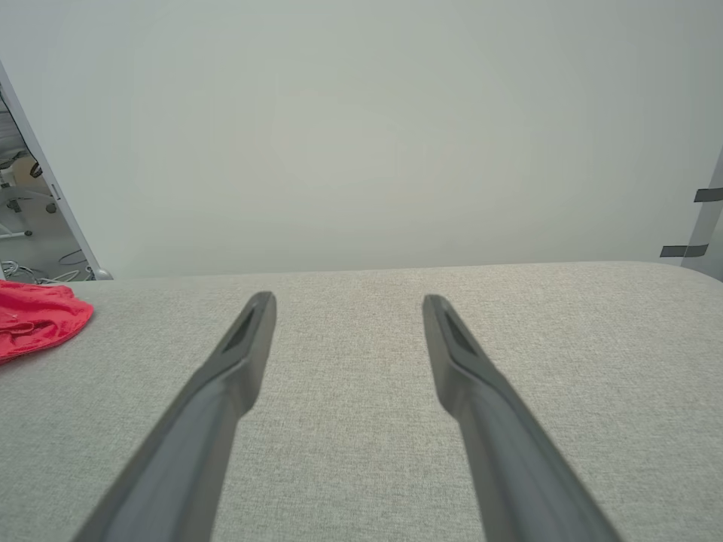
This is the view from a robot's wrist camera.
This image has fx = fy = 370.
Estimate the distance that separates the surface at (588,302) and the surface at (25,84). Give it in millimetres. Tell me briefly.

A string stretched from the surface at (588,302) to the surface at (25,84) would measure 984 mm.

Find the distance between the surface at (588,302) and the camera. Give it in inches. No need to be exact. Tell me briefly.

The camera is separated from the surface at (588,302) by 15 in.

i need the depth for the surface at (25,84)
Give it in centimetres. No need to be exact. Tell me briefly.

The surface at (25,84) appears at a camera distance of 64 cm.

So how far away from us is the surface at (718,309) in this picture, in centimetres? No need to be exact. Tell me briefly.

The z-distance from the camera to the surface at (718,309) is 37 cm.

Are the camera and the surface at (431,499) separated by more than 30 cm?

No.

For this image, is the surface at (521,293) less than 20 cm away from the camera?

No.

